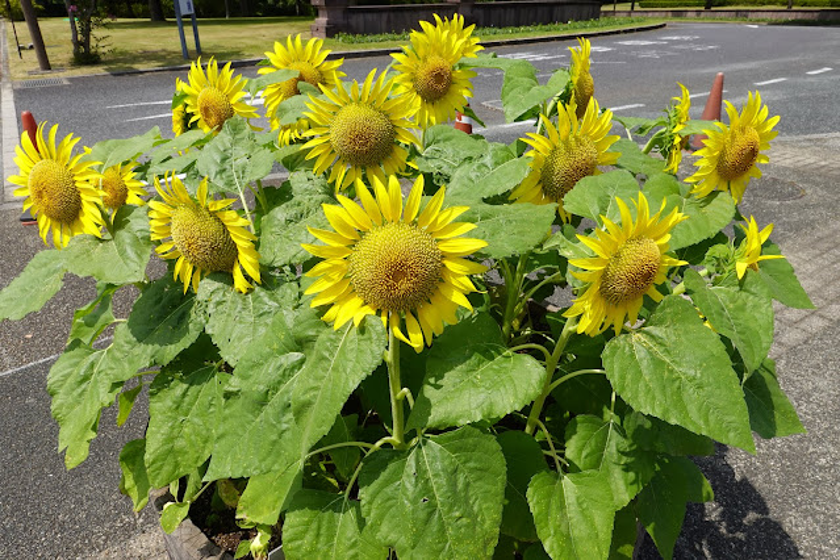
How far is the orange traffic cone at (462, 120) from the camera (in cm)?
562.5
